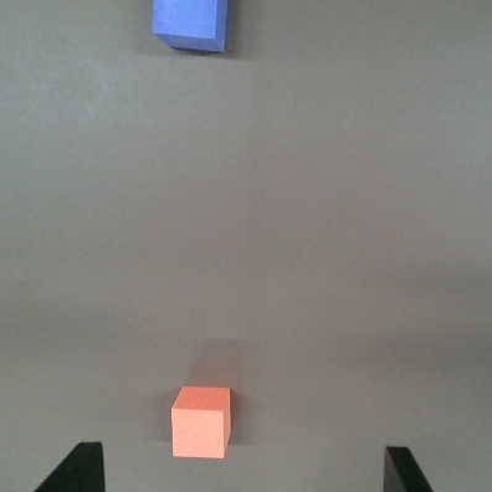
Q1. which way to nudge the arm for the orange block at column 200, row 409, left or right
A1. Left.

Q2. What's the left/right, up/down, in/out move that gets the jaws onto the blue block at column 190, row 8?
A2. Left 6.8 cm, up 27.6 cm, forward 30.8 cm.

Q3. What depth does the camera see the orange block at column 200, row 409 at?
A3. 55.7 cm.

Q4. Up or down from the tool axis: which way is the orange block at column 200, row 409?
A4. Down.

